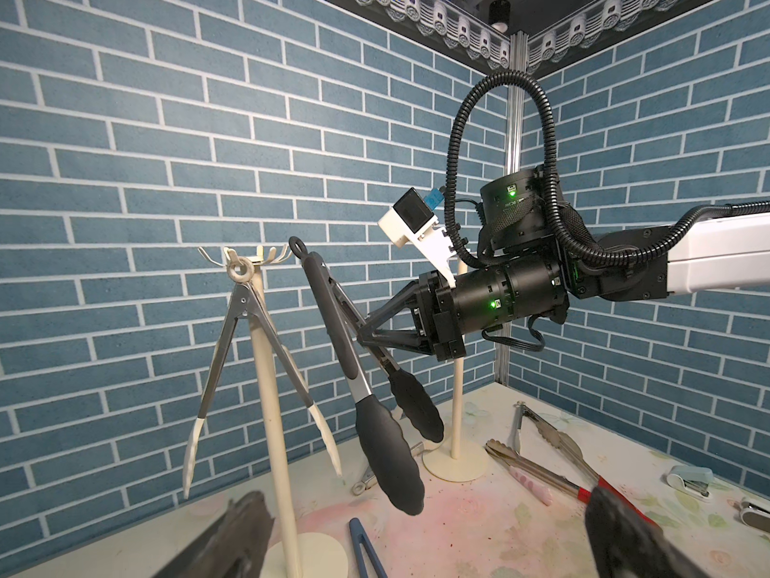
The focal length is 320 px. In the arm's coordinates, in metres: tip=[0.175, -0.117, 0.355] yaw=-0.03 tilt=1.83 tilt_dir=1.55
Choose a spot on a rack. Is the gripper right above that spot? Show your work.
Rack: at (270, 380)
Where the gripper would land: below the picture
Gap right in the picture: about -0.166 m
Gap up in the picture: about 0.240 m
Picture right, in the arm's axes = (cos(yaw), sin(yaw)) = (cos(-0.03), sin(-0.03)) = (1.000, -0.030)
Picture up, in the arm's axes = (-sin(yaw), cos(yaw)) = (0.030, 1.000)
Move = gap right * picture right + gap up * picture up = -0.166 * (1.000, -0.030) + 0.240 * (0.030, 1.000) = (-0.159, 0.245) m
New position = tip + move = (0.175, -0.117) + (-0.159, 0.245) = (0.016, 0.128) m
Distance to move = sqrt((-0.159)^2 + 0.245^2) = 0.292 m
Lined up (within 0.02 m)? 0.292 >= 0.02, so no
